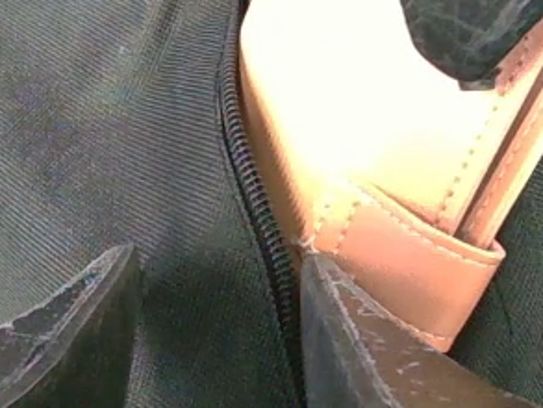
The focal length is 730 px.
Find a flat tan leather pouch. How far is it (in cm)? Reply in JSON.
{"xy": [378, 102], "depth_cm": 14.3}
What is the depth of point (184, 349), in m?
0.157
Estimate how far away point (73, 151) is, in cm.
18.0
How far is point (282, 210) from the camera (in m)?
0.155
